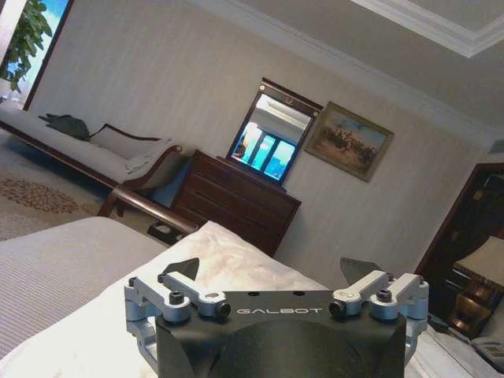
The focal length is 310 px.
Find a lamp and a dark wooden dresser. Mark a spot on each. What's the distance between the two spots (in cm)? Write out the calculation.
Lamp: pixel (476, 303), depth ≈ 212.5 cm
Dark wooden dresser: pixel (219, 193), depth ≈ 300.3 cm
Offset in the image plane ≈ 201.9 cm
Depth offset = 300.3 − 212.5 = 87.8 cm
Straight-line distance = √(offset in the image plane² + depth offset²) = √(201.9² + 87.8²) = 220.2 cm
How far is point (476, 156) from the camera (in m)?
3.314
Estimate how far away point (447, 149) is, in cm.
332.5
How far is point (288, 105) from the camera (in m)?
3.343
